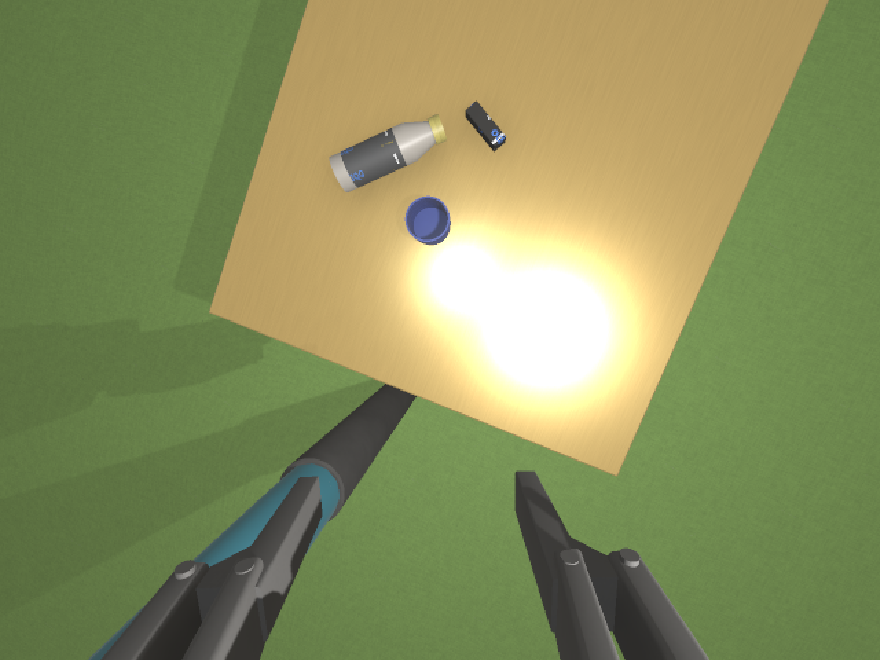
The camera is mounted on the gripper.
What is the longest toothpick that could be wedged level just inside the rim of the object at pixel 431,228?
0.048m
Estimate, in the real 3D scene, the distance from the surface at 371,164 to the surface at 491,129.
0.146m
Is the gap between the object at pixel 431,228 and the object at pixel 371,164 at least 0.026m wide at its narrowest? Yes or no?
Yes
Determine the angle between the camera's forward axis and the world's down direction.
7°
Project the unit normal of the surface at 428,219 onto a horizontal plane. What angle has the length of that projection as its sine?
0°
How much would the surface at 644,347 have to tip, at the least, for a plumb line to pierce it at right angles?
0°
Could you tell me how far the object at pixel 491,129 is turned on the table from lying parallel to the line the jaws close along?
52°
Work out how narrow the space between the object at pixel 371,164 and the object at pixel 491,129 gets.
0.032m
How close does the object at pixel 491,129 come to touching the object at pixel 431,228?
0.091m
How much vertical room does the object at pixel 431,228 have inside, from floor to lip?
0.036m
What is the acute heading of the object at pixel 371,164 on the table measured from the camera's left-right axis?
22°
